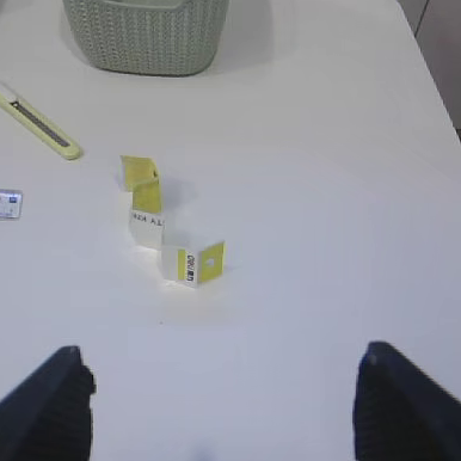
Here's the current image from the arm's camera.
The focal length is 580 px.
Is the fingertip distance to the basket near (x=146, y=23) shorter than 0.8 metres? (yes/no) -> Yes.
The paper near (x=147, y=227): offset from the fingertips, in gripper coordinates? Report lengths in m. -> Left: 0.046 metres; down: 0.089 metres; forward: 0.276 metres.
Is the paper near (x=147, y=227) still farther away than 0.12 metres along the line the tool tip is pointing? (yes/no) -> Yes.
